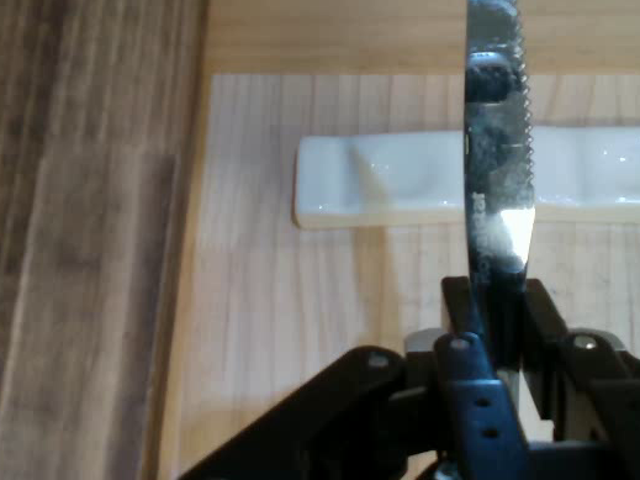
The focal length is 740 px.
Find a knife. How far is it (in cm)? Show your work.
Position in the image: (497, 141)
Edge pixels: (464, 135), (529, 135)
Size in the image = 529 − 464 = 65 px
True size ≈ 1.5 cm
Distance = focal length × true size ÷ size in the image = 740 × 1.5 ÷ 65 = 17.1 cm
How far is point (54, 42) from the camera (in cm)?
28.1
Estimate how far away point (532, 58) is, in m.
0.369
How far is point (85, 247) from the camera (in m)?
0.256
